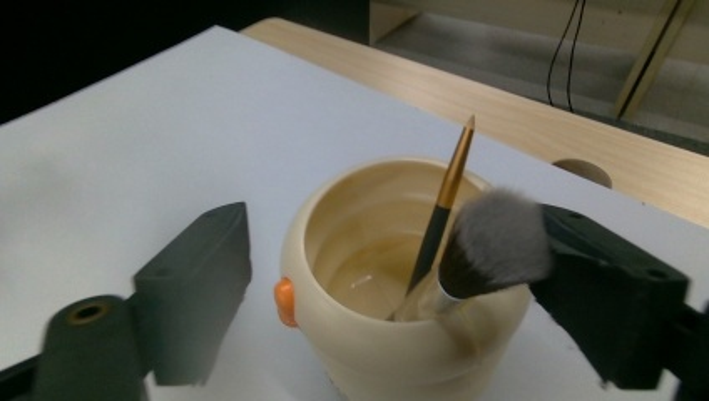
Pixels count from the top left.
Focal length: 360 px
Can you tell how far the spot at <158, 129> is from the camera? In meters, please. 0.388 meters.
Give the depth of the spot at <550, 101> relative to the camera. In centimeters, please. 135.3 centimeters.
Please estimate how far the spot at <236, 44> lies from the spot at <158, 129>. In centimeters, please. 19.4 centimeters.
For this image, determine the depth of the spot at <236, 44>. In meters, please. 0.510 meters.
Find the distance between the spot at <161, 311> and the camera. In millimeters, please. 64 millimeters.
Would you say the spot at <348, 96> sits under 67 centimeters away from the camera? Yes.
